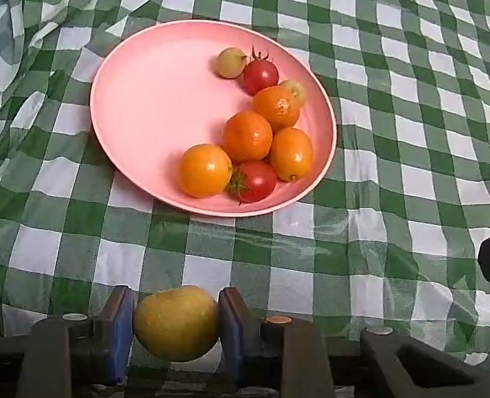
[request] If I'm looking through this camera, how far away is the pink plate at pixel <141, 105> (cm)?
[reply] 36.5
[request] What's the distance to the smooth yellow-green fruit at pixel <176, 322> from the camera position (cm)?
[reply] 12.6
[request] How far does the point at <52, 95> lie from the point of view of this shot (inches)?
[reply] 13.8
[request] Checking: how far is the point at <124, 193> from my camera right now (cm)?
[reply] 33.0
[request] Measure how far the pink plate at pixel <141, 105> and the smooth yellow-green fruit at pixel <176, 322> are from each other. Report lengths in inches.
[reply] 10.7
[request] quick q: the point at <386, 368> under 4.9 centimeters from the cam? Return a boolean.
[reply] false
